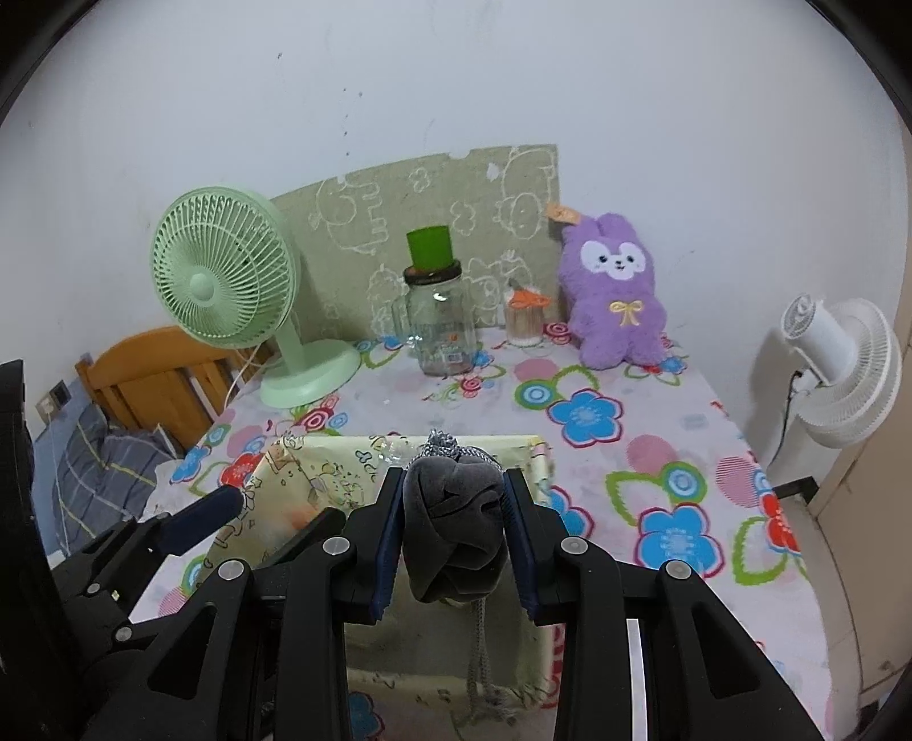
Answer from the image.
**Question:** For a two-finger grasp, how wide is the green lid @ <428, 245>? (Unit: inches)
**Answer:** About 2 inches.

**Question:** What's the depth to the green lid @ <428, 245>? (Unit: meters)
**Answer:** Looks like 0.38 meters.

